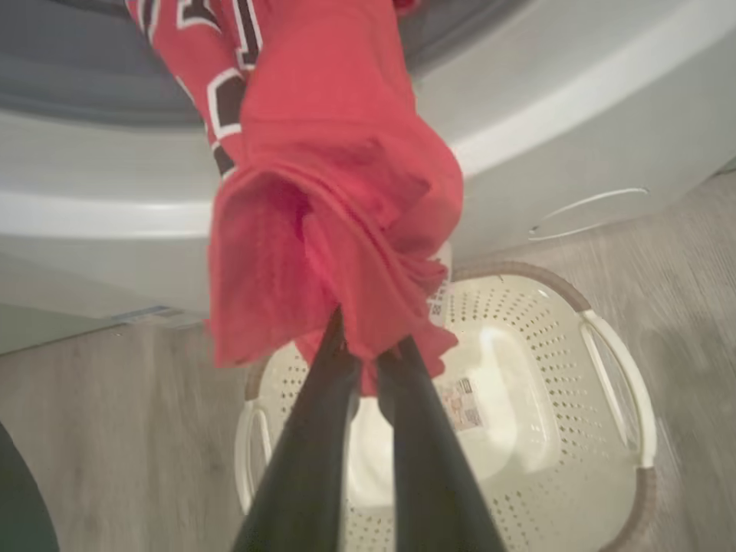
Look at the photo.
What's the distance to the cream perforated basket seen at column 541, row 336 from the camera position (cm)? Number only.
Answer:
37.3
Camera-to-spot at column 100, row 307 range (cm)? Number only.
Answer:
36.1
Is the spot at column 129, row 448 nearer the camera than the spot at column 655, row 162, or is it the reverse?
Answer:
spot at column 655, row 162
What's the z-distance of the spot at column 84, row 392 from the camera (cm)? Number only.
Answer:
57.7
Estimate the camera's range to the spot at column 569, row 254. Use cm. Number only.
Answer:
46.6
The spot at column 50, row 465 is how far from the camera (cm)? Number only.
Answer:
56.0
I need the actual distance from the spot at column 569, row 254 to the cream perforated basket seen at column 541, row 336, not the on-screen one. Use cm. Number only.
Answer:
15.1
